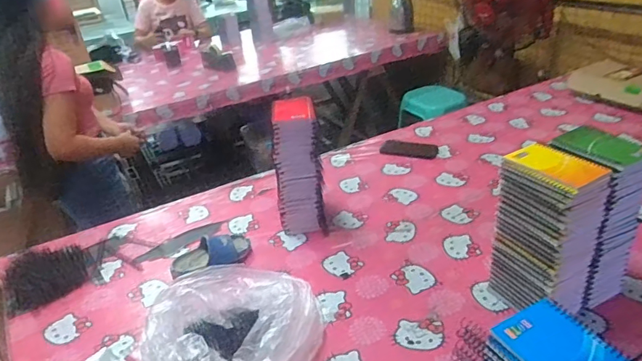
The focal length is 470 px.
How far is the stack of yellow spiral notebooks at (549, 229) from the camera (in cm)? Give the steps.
Edge pixels: (537, 143), (521, 309)
Physical size across the view ≈ 29.3 cm
Size in pixels = √((537 - 521)² + (309 - 143)²) = 167 px
Distance = focal length × physical size / size in pixels = 470 × 29.3 / 167 = 82.5 cm
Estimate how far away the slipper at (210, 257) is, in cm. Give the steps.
Edge pixels: (171, 265), (251, 245)
Physical size across the view ≈ 18.1 cm
Size in pixels = √((251 - 171)² + (265 - 245)²) = 82 px
Distance = focal length × physical size / size in pixels = 470 × 18.1 / 82 = 103.7 cm
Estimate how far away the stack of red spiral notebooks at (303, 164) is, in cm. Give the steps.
Edge pixels: (290, 98), (305, 233)
Physical size across the view ≈ 31.1 cm
Size in pixels = √((305 - 290)² + (233 - 98)²) = 136 px
Distance = focal length × physical size / size in pixels = 470 × 31.1 / 136 = 107.5 cm
